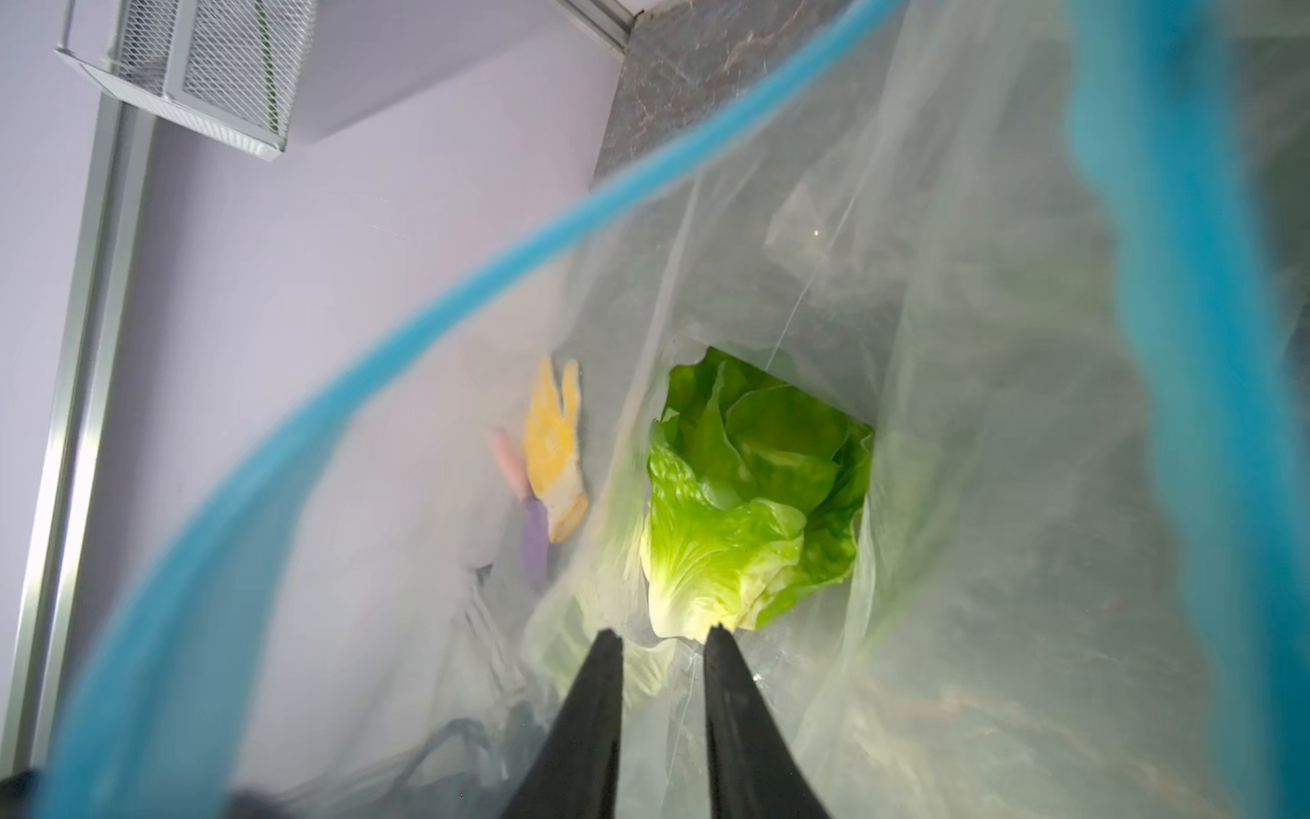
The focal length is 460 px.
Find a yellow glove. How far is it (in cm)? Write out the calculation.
Pixel: (552, 419)
Opposite edges: (547, 357), (560, 540)
Span in pixels = √((560 − 547)² + (540 − 357)²) = 183 px
Actual span ≈ 20.5 cm
Distance = focal length × actual span ÷ span in pixels = 460 × 20.5 ÷ 183 = 51.5 cm
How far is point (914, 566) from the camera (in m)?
0.244
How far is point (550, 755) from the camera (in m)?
0.065
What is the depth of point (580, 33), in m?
0.569
